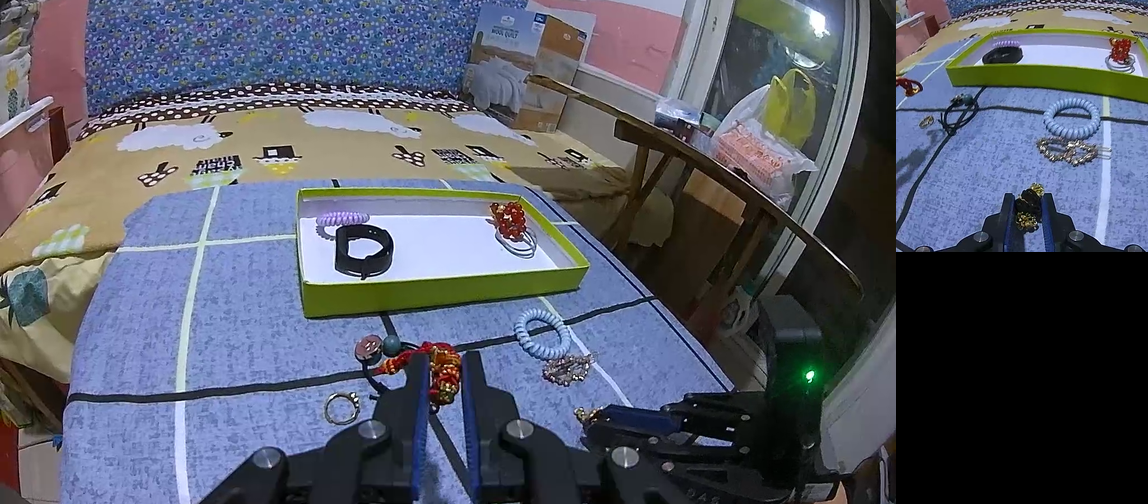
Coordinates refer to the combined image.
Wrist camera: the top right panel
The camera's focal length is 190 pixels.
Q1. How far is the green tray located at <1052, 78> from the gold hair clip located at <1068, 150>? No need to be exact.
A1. 9 centimeters

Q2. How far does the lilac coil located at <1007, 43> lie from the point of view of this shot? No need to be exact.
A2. 30 centimeters

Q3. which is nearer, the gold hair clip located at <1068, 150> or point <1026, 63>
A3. the gold hair clip located at <1068, 150>

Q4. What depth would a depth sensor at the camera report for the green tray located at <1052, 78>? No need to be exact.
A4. 21 centimeters

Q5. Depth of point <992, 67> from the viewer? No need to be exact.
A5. 23 centimeters

